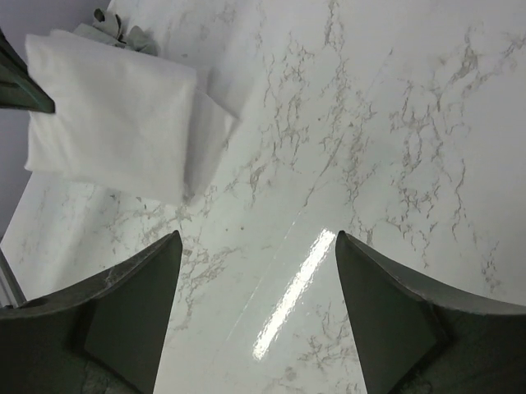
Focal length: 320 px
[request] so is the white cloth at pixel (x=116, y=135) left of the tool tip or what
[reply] yes
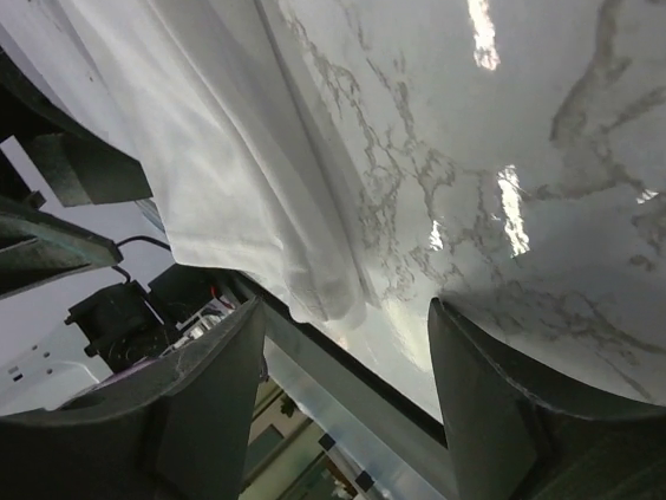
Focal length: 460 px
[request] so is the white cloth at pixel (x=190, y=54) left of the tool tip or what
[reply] yes
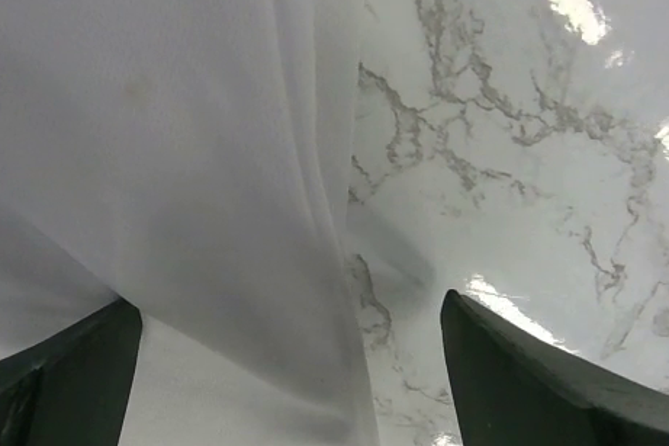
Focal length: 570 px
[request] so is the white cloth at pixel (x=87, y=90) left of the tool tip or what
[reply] yes
